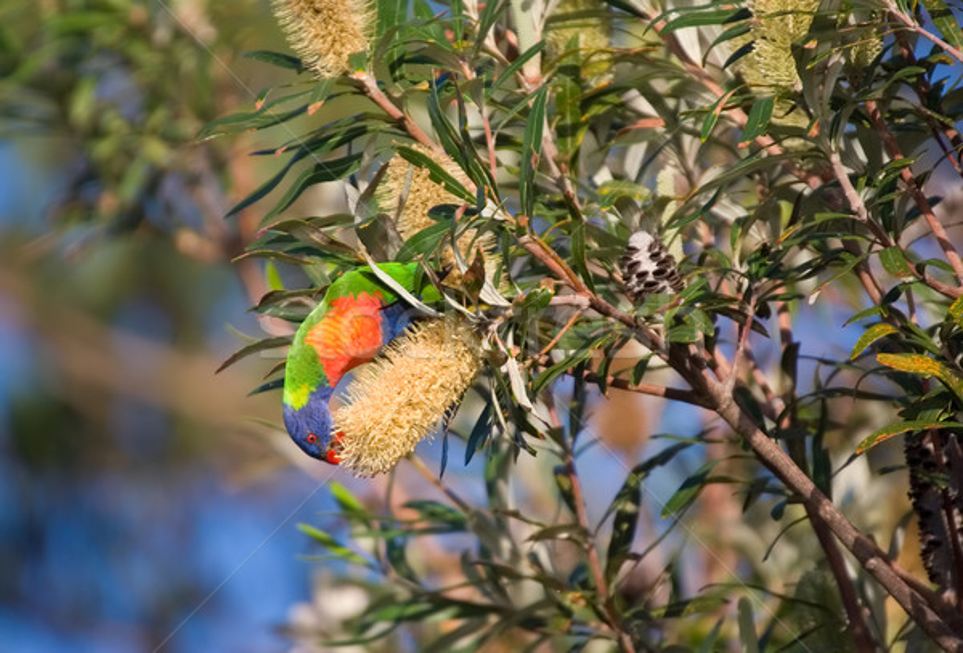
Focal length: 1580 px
Question: Kindly provide the distance between the green leaf seen at x=532, y=150 and the rainbow lorikeet seen at x=342, y=347.
A: 17.6 cm
B: 9.3 cm
Answer: A

Question: Planning a pinch grasp on the banksia cone seen at x=405, y=393: how wide is it?
A: 11.7 cm
B: 5.6 cm
Answer: B

Question: At what distance from the camera does the banksia cone seen at x=405, y=393 appear?
A: 203.7 cm
B: 853.9 cm
C: 99.5 cm
D: 417.1 cm
Answer: C

